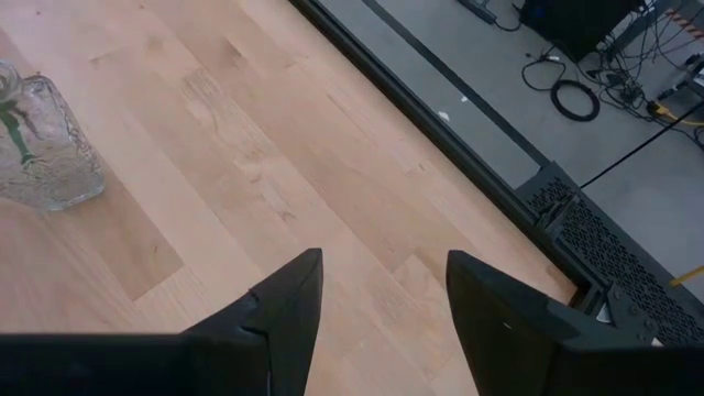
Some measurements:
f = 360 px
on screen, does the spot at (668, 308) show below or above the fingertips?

below

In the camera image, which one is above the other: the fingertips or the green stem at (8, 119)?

the green stem at (8, 119)

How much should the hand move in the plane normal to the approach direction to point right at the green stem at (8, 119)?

22.8 centimeters to the left, 2.5 centimeters up

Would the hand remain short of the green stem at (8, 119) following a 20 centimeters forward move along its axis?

no

